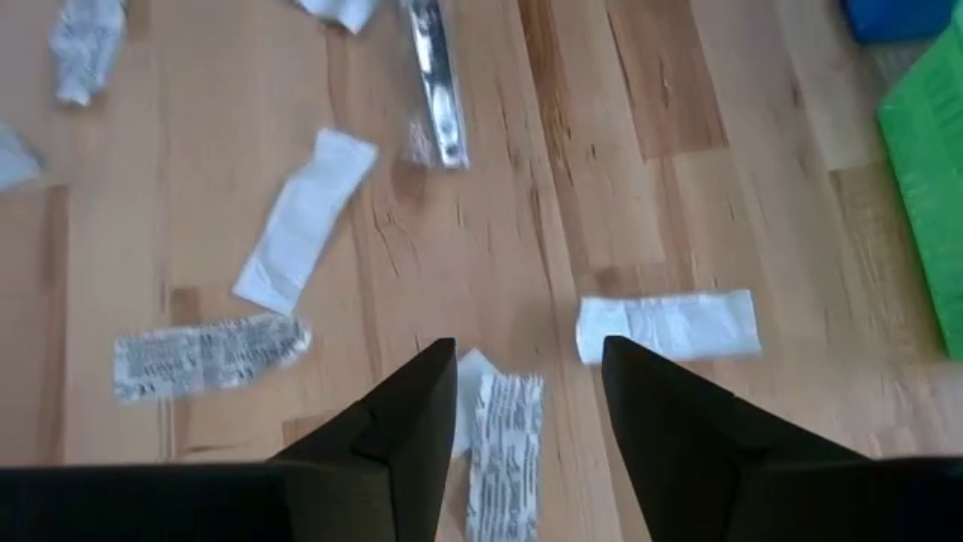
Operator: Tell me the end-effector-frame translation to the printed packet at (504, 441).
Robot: Left 0.5 cm, down 8.0 cm and forward 6.7 cm.
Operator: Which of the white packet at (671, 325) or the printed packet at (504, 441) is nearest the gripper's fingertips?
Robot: The printed packet.
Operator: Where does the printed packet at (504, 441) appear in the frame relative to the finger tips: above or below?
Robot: Below.
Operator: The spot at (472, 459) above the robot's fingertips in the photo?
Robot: No.
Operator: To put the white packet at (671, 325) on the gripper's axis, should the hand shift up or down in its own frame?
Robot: Down.
